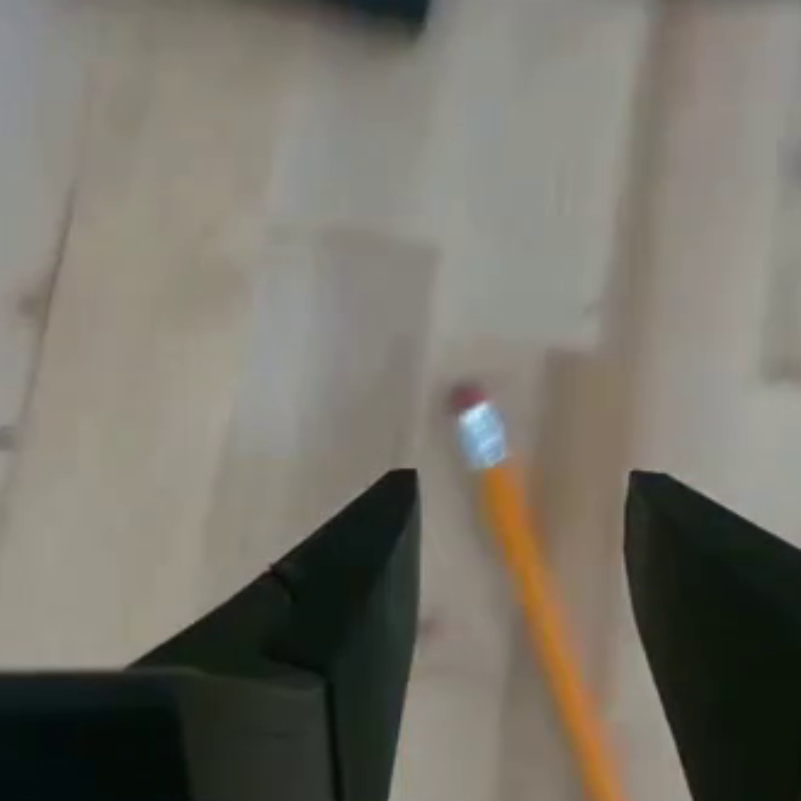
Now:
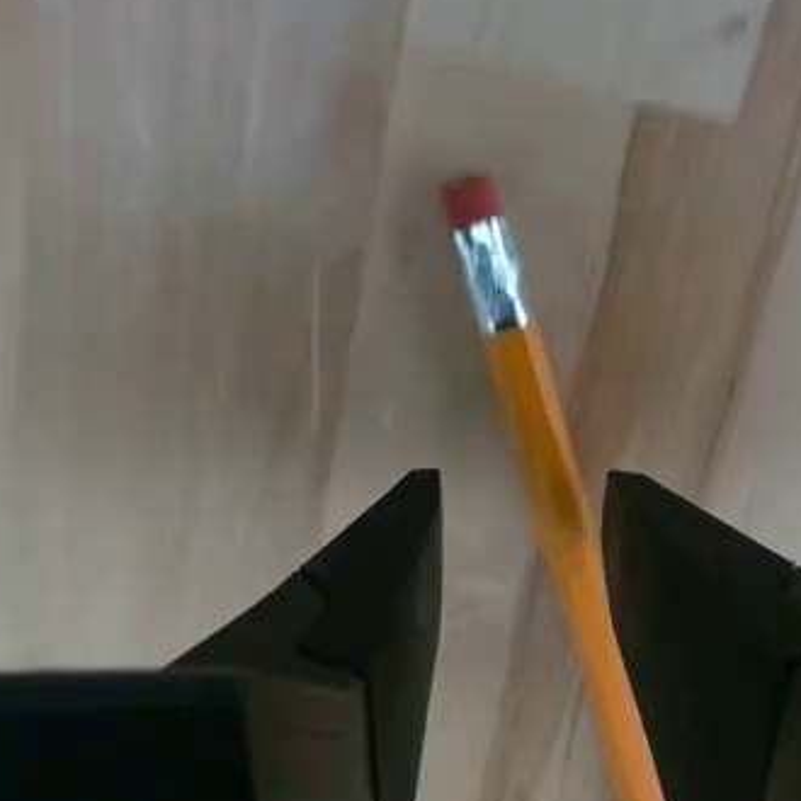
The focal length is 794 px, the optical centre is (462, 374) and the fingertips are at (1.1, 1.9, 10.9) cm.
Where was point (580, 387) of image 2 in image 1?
[532, 505]
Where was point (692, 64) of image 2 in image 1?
[572, 327]
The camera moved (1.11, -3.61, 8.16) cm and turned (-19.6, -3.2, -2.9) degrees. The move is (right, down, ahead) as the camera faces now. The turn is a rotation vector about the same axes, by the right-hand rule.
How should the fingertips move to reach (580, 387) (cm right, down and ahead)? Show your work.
Match in image 1: (532, 505)
Lens distortion: small
Corrected for the turn = (532, 505) rotated by (19.6, 3.2, 2.9) degrees = (578, 235)
Parallax in y = 235 - 387 = -152 px
Pixels from centre = 235 - 374 = -139 px
Depth = (focal length * move down - pixels from centre * move ahead) / parallax = (794 * (-3.61) - (-139) * 8.16) / (-152) = (-2866.34 - (-1134.24)) / (-152) = -1732.1 / (-152) = 11.4 cm
Right of the camera = (x - centre x) * depth / focal length = (580 - 462) * 11.4 / 794 = 1.7 cm
Down from the camera = (y - centre y) * depth / focal length = (387 - 374) * 11.4 / 794 = 0.2 cm
Offset = (right, down, depth) - fingertips = (1.7, 0.2, 11.4) - (1.1, 1.9, 10.9) = (0.6, -1.7, 0.5) cm
Between the fingers? maybe
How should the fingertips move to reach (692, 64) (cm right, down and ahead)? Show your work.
Match in image 1: (572, 327)
Lens distortion: small
Corrected for the turn = (572, 327) rotated by (19.6, 3.2, 2.9) degrees = (639, 43)
Parallax in x = 639 - 692 = -53 px
Pixels from centre = 639 - 462 = 177 px
Depth = (focal length * move right - pixels from centre * move ahead) / parallax = (794 * 1.11 - 177 * 8.16) / (-53) = (881.34 - 1444.32) / (-53) = -562.98 / (-53) = 10.6 cm
Right of the camera = (x - centre x) * depth / focal length = (692 - 462) * 10.6 / 794 = 3.1 cm
Down from the camera = (y - centre y) * depth / focal length = (64 - 374) * 10.6 / 794 = -4.1 cm
Offset = (right, down, depth) - fingertips = (3.1, -4.1, 10.6) - (1.1, 1.9, 10.9) = (2.0, -6.0, -0.3) cm
Between the fingers? no
